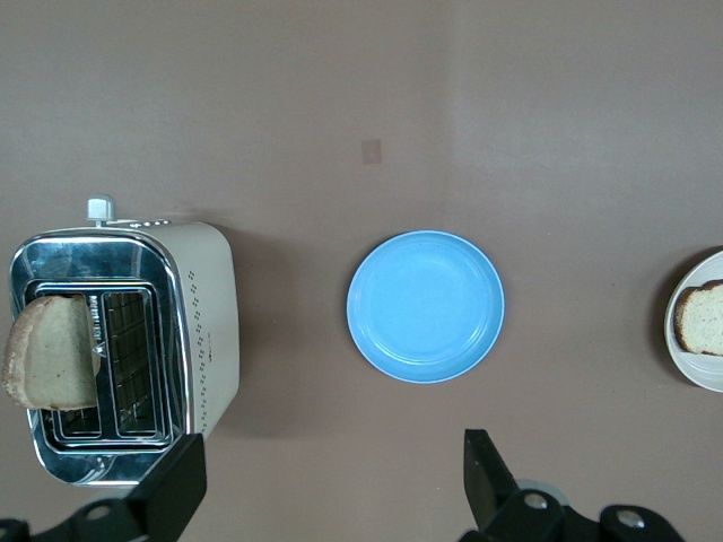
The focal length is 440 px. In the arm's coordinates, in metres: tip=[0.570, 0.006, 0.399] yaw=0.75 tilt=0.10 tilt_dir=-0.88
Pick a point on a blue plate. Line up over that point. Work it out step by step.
Blue plate: at (425, 304)
Spot straight below the gripper: (358, 267)
Gap right in the image ≈ 0.085 m
Gap up in the image ≈ -0.051 m
Image right, in the arm's axes = (cos(yaw), sin(yaw)) = (cos(0.75), sin(0.75)) = (0.732, 0.682)
Image up, in the arm's axes = (-sin(yaw), cos(yaw)) = (-0.682, 0.732)
Move = gap right * image right + gap up * image up = 0.085 * (0.732, 0.682) + (-0.051) * (-0.682, 0.732) = (0.097, 0.021) m
Target = tip + move = (0.570, 0.006) + (0.097, 0.021) = (0.667, 0.027) m
Length of the move = sqrt(0.097^2 + 0.021^2) = 0.099 m
Already lined up (within 0.02 m)? 0.099 >= 0.02, so no
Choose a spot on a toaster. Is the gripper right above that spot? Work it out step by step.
Toaster: at (154, 279)
Spot straight below the gripper: (358, 267)
Gap right in the image ≈ -0.176 m
Gap up in the image ≈ 0.021 m (as if seen from straight overhead; perspective puts the point's pixel below the landing spot)
Image right, in the arm's axes = (cos(yaw), sin(yaw)) = (cos(0.75), sin(0.75)) = (0.732, 0.682)
Image up, in the arm's axes = (-sin(yaw), cos(yaw)) = (-0.682, 0.732)
Move = gap right * image right + gap up * image up = -0.176 * (0.732, 0.682) + 0.021 * (-0.682, 0.732) = (-0.143, -0.105) m
Target = tip + move = (0.570, 0.006) + (-0.143, -0.105) = (0.427, -0.099) m
Length of the move = sqrt((-0.143)^2 + (-0.105)^2) = 0.177 m
Lined up (within 0.02 m)? 0.177 >= 0.02, so no
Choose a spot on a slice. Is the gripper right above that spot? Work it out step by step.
Slice: at (51, 366)
Spot straight below the gripper: (358, 267)
Gap right in the image ≈ -0.259 m
Gap up in the image ≈ -0.048 m
Image right, in the arm's axes = (cos(yaw), sin(yaw)) = (cos(0.75), sin(0.75)) = (0.732, 0.682)
Image up, in the arm's axes = (-sin(yaw), cos(yaw)) = (-0.682, 0.732)
Move = gap right * image right + gap up * image up = -0.259 * (0.732, 0.682) + (-0.048) * (-0.682, 0.732) = (-0.157, -0.212) m
Target = tip + move = (0.570, 0.006) + (-0.157, -0.212) = (0.413, -0.206) m
Length of the move = sqrt((-0.157)^2 + (-0.212)^2) = 0.264 m
Lined up (within 0.02 m)? 0.264 >= 0.02, so no
